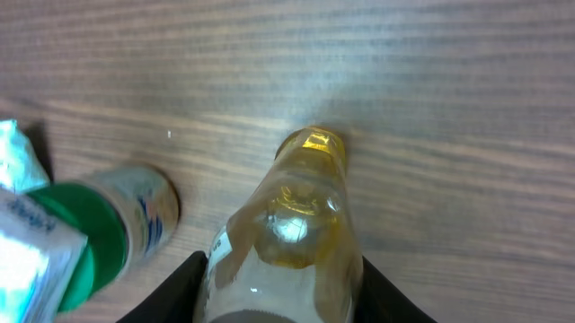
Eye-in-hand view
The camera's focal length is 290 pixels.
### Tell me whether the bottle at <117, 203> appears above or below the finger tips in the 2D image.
above

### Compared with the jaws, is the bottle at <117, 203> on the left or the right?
left

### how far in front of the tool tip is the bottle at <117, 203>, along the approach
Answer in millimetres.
65

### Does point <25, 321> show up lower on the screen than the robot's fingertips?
yes

